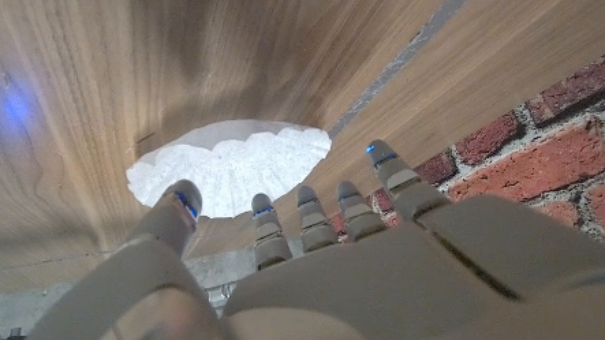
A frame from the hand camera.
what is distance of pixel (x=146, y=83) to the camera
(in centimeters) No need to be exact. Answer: 19
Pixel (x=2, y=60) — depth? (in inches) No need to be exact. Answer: 6
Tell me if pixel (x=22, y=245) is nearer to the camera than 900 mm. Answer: yes
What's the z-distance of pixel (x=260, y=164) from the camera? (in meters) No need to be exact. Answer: 0.33
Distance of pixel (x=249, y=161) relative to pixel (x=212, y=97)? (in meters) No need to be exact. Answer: 0.11
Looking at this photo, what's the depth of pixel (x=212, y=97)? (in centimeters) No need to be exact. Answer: 22
